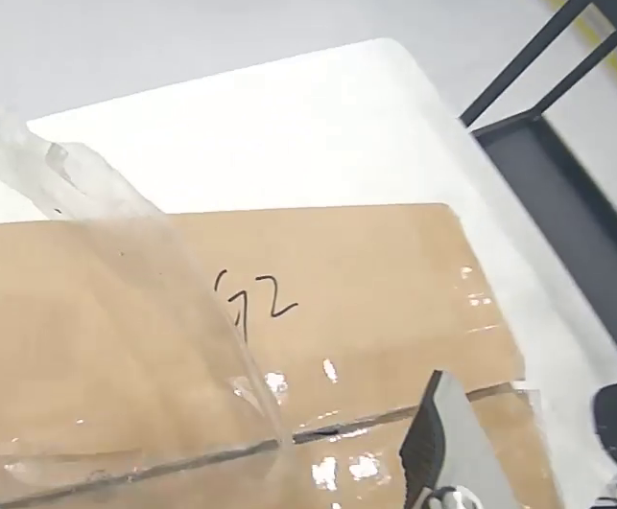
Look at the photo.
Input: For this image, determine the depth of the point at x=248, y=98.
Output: 53.9 centimeters
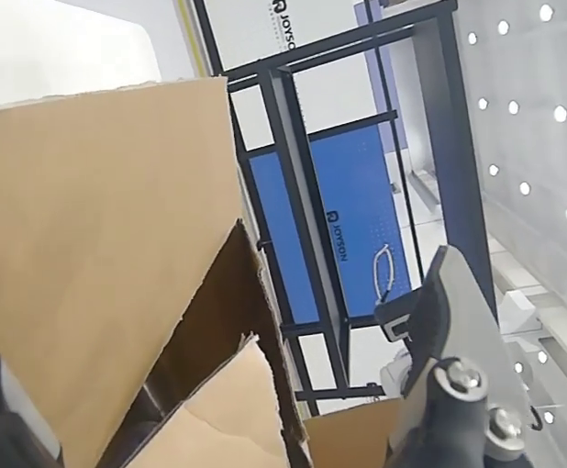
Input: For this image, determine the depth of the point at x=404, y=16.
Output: 80.5 centimeters
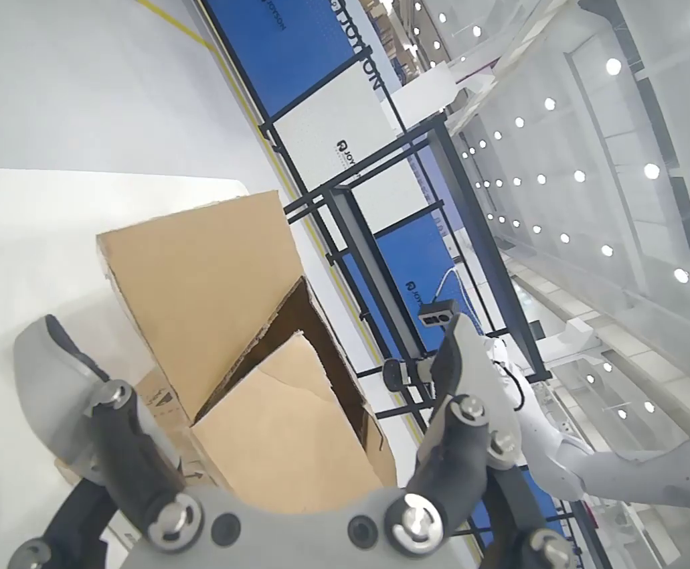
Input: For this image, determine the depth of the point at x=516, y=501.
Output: 7.6 centimeters
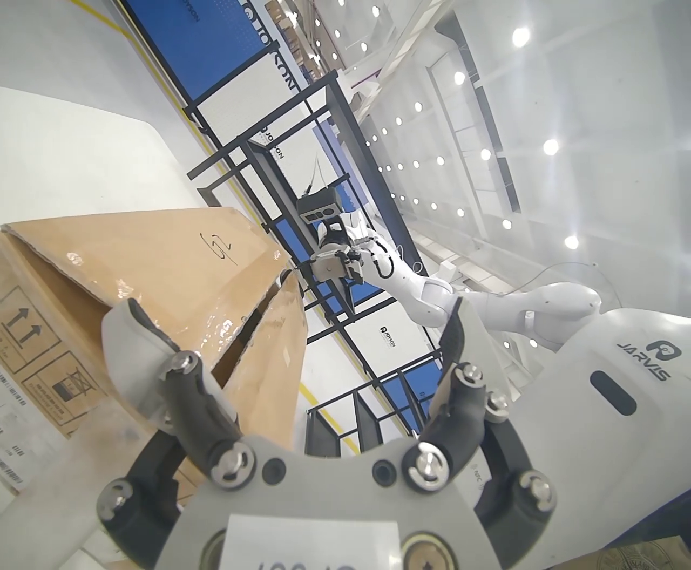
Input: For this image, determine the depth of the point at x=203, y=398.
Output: 7.1 centimeters
